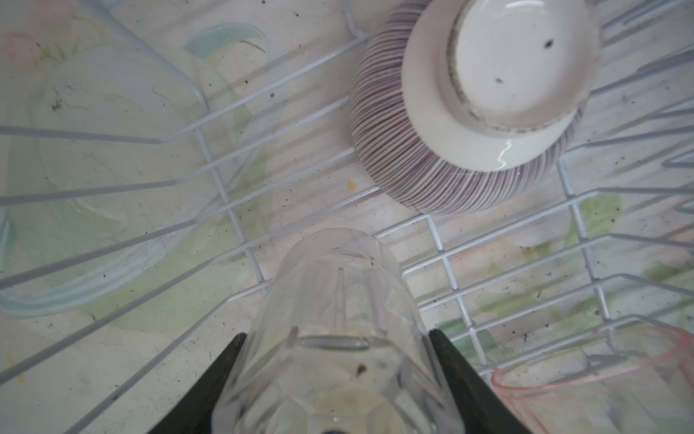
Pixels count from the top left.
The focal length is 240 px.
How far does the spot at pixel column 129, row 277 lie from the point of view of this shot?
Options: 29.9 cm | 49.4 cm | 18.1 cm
18.1 cm
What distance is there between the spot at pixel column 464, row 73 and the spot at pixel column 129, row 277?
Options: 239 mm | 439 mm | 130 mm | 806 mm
239 mm
